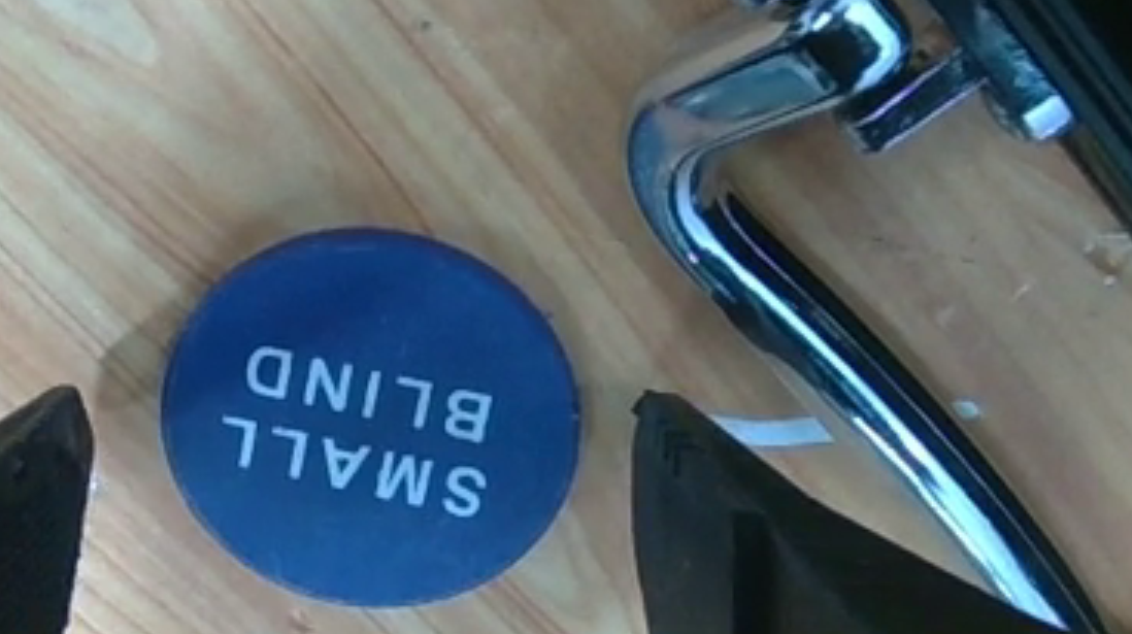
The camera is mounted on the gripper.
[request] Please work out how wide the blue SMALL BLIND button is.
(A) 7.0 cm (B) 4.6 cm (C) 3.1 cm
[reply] B
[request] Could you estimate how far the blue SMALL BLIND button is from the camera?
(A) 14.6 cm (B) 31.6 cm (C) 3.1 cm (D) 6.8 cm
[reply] A
